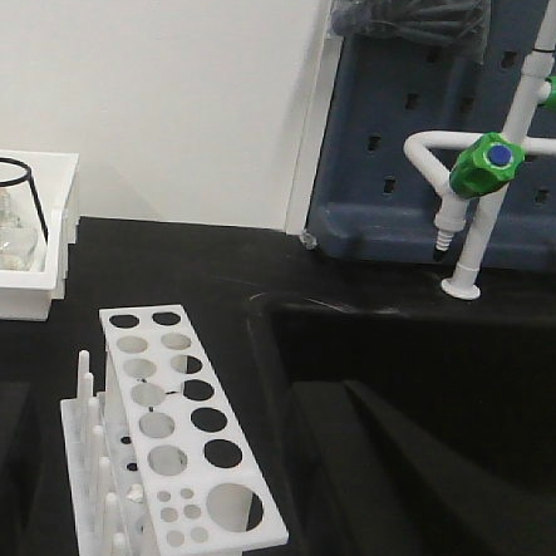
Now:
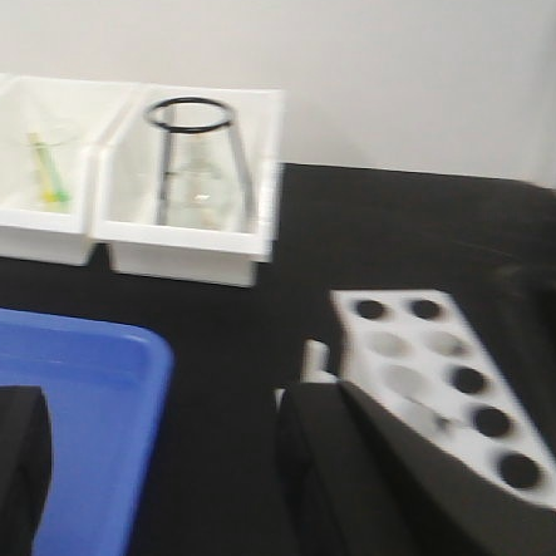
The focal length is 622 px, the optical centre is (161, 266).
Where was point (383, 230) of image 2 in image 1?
[164, 270]
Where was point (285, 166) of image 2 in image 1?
[87, 218]
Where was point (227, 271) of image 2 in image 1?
[23, 307]
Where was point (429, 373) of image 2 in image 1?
[161, 362]
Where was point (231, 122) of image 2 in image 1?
[27, 178]
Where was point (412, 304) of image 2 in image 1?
[158, 315]
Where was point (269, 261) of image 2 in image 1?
[62, 297]
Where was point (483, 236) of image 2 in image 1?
[241, 272]
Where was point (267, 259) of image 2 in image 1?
[60, 295]
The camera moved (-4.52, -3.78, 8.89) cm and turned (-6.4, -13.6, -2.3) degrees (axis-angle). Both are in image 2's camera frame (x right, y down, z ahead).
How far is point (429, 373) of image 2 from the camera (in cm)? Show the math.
Match in image 1: (161, 362)
Lens distortion: small
With the camera's turn undone = (161, 362) rotated by (6.4, 13.6, 2.3) degrees = (308, 296)
Parallax in x = 308 − 429 = -121 px
Pixels from centre = 308 − 161 = 147 px
Depth = (focal length × move right − pixels from centre × move ahead) ÷ parallax = (622 × (-4.52) − 147 × 8.89) ÷ (-121) = (-2811.44 − 1306.83) ÷ (-121) = -4118.27 ÷ (-121) = 34.0 cm
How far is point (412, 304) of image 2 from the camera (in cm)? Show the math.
Match in image 1: (158, 315)
Lens distortion: small
With the camera's turn undone = (158, 315) rotated by (6.4, 13.6, 2.3) degrees = (308, 248)
Parallax in x = 308 − 412 = -104 px
Pixels from centre = 308 − 161 = 147 px
Depth = (focal length × move right − pixels from centre × move ahead) ÷ parallax = (622 × (-4.52) − 147 × 8.89) ÷ (-104) = (-2811.44 − 1306.83) ÷ (-104) = -4118.27 ÷ (-104) = 39.6 cm
